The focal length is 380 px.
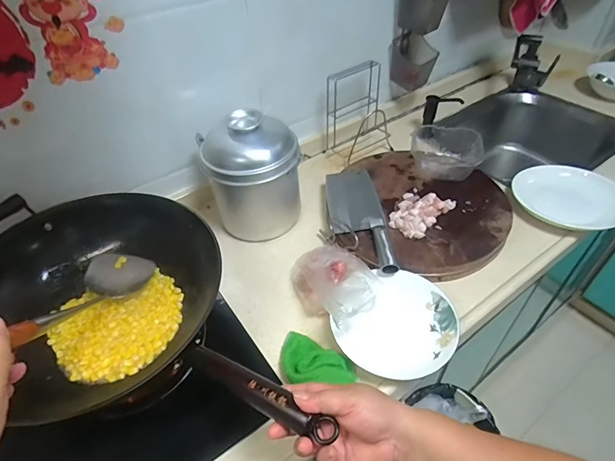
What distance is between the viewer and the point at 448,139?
2.992 feet

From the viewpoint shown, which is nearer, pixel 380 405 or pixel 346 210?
pixel 380 405

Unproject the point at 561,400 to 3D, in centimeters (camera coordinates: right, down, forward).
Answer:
(106.2, 70.9, 157.6)

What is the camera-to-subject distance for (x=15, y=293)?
1.953ft

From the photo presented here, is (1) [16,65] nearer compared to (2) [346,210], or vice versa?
(1) [16,65]

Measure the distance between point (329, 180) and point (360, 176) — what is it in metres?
0.072

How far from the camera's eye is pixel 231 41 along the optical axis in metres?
0.808

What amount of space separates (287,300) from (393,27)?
790 mm

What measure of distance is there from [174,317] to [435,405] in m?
0.490

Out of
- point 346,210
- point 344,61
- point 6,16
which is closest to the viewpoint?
point 6,16

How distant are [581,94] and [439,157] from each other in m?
0.747

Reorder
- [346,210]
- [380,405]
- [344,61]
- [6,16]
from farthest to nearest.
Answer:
1. [344,61]
2. [346,210]
3. [6,16]
4. [380,405]

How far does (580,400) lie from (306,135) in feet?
5.076

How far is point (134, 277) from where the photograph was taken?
0.639 metres

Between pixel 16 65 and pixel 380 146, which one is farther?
pixel 380 146

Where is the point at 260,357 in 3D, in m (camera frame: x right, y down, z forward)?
(-0.076, 0.204, 0.608)

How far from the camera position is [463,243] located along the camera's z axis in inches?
28.04

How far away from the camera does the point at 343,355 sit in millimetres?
580

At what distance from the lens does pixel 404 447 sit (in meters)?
0.354

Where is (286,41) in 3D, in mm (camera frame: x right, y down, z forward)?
(-49, -444, 887)

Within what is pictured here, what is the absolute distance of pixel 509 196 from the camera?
815 millimetres

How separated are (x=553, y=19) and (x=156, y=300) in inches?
62.05

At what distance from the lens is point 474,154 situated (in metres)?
0.885
